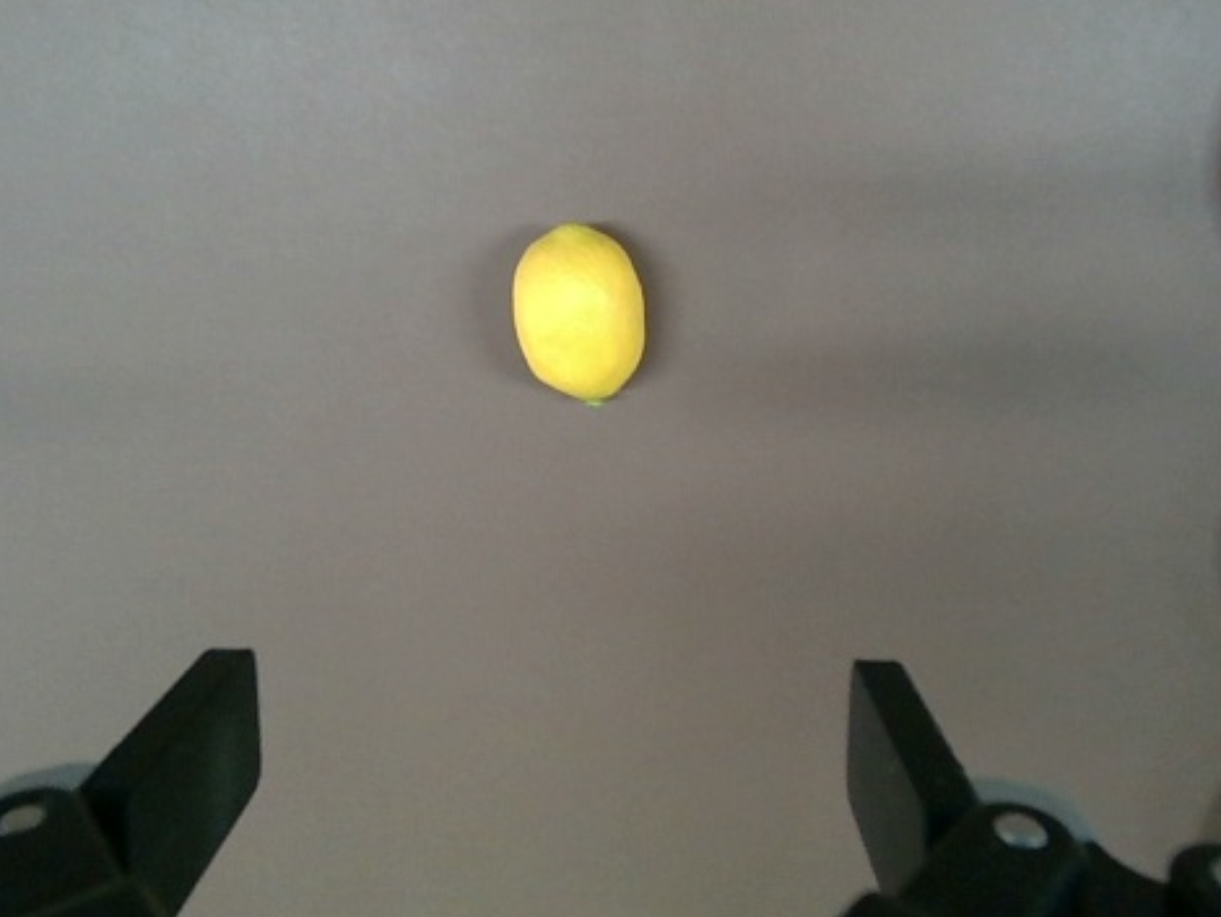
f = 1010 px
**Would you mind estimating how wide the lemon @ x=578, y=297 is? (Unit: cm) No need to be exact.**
Approx. 6 centimeters

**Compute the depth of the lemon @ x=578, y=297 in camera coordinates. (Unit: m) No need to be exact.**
Approx. 0.46 meters

